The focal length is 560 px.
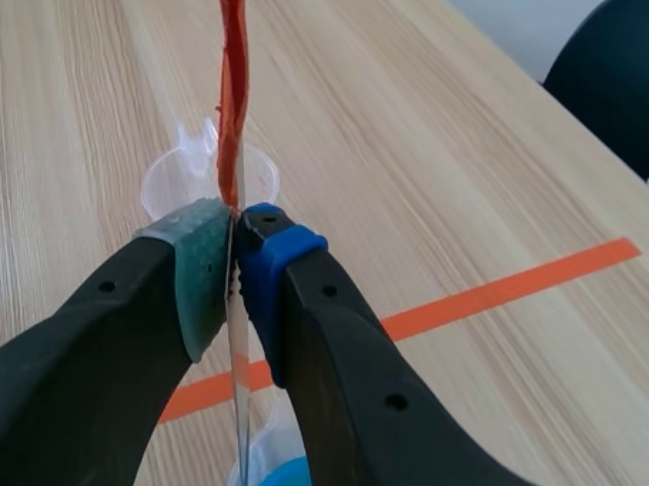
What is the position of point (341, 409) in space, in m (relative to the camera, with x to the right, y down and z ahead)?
(0.002, 0.020, 0.069)

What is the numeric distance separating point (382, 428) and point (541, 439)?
14.05 inches

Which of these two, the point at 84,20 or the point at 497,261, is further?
the point at 84,20

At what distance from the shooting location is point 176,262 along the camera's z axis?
98 millimetres

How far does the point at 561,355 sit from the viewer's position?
0.415m

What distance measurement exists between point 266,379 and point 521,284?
213 millimetres

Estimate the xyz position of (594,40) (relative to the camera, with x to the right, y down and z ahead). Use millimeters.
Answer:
(322, -243, 672)

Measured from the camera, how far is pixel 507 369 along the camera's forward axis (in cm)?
40.5

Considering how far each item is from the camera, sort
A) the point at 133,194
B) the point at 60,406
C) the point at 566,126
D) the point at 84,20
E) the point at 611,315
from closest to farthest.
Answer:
1. the point at 60,406
2. the point at 611,315
3. the point at 133,194
4. the point at 566,126
5. the point at 84,20

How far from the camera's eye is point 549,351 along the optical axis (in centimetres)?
41.6

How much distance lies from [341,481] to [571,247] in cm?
45.4

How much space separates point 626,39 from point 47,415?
74.3 centimetres

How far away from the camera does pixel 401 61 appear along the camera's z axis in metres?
0.621

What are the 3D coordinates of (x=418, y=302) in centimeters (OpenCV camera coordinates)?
(7.1, 4.5, 43.4)

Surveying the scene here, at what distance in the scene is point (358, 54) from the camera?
2.052 ft

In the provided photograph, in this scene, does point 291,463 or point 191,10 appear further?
point 191,10

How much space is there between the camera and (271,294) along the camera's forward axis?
0.330ft

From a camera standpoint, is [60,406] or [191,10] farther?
[191,10]

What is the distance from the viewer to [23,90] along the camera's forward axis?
0.560 metres

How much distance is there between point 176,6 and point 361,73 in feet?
0.851

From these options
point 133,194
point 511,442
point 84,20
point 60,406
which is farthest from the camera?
point 84,20

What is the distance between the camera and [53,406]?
0.219 feet

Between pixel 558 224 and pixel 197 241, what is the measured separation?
0.444m
